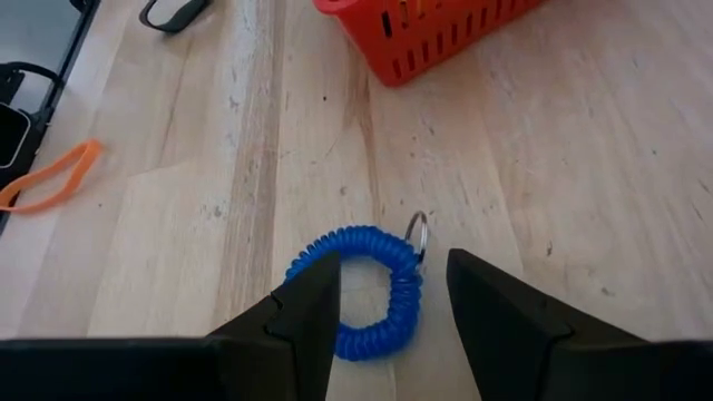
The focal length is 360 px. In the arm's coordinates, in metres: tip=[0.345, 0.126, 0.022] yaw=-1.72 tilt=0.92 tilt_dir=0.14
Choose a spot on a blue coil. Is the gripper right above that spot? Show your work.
Blue coil: pixel (368, 343)
Where the gripper would land: (401, 272)
Gap right in the image ~ -0.013 m
Gap up in the image ~ -0.021 m
Image right, in the arm's axes = (cos(yaw), sin(yaw)) = (cos(-1.72), sin(-1.72)) = (-0.149, -0.989)
Image up, in the arm's axes = (-sin(yaw), cos(yaw)) = (0.989, -0.149)
Move = gap right * image right + gap up * image up = -0.013 * (-0.149, -0.989) + (-0.021) * (0.989, -0.149) = (-0.019, 0.016) m
Goal = tip + move = (0.345, 0.126) + (-0.019, 0.016) = (0.326, 0.142) m
Distance to move = sqrt((-0.019)**2 + 0.016**2) = 0.025 m
Lined up (within 0.02 m)? 0.025 >= 0.02, so no
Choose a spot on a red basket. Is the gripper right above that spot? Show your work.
Red basket: pixel (407, 32)
Where the gripper would land: (401, 272)
Gap right in the image ~ 0.013 m
Gap up in the image ~ 0.085 m
Image right, in the arm's axes = (cos(yaw), sin(yaw)) = (cos(-1.72), sin(-1.72)) = (-0.149, -0.989)
Image up, in the arm's axes = (-sin(yaw), cos(yaw)) = (0.989, -0.149)
Move = gap right * image right + gap up * image up = 0.013 * (-0.149, -0.989) + 0.085 * (0.989, -0.149) = (0.082, -0.026) m
Goal = tip + move = (0.345, 0.126) + (0.082, -0.026) = (0.427, 0.100) m
Distance to move = sqrt(0.082**2 + (-0.026)**2) = 0.086 m
Lined up (within 0.02 m)? 0.086 >= 0.02, so no
